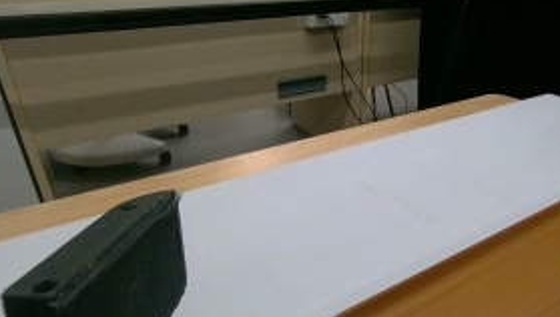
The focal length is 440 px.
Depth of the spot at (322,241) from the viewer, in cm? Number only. 33.6
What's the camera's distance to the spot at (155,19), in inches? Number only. 41.4
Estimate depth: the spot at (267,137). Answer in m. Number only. 2.183
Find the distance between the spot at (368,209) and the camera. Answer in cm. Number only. 37.5
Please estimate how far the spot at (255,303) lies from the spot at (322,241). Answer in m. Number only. 0.080
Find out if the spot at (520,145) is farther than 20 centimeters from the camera Yes.
